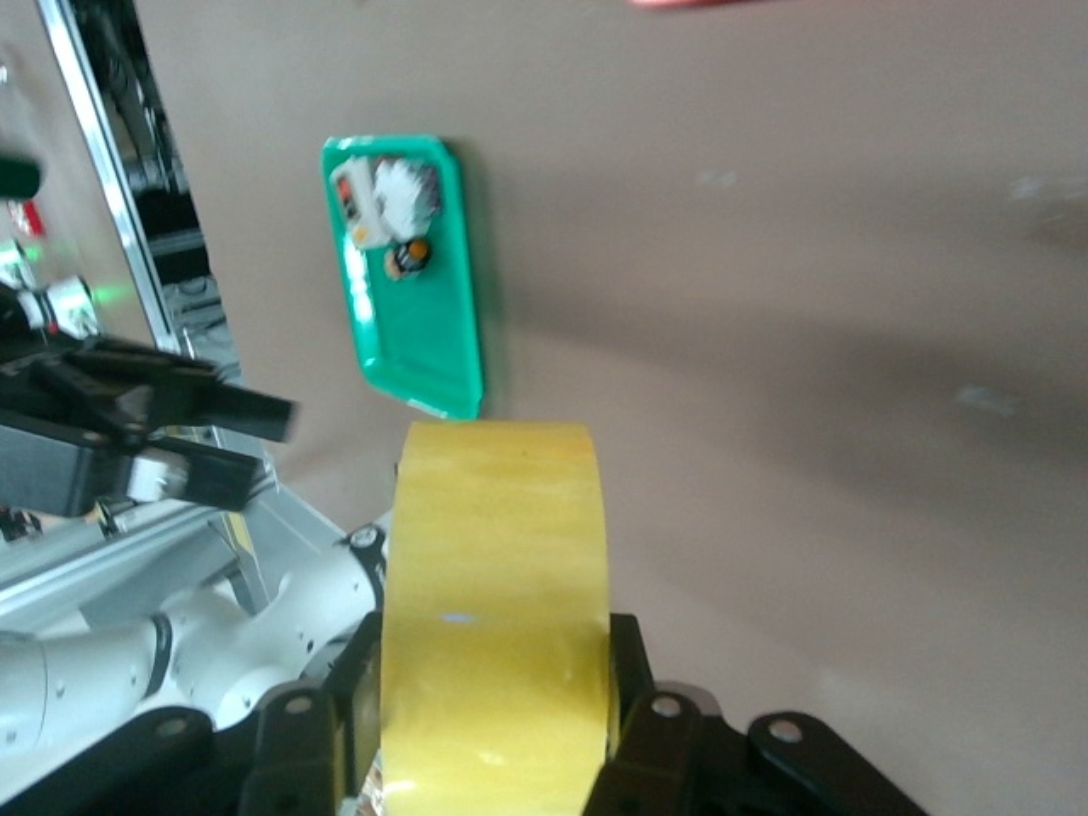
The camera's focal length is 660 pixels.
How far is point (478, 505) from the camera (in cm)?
15.7
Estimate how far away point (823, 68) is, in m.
0.424
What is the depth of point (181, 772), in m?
0.102
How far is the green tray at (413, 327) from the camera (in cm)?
82.0
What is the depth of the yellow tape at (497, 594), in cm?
14.6
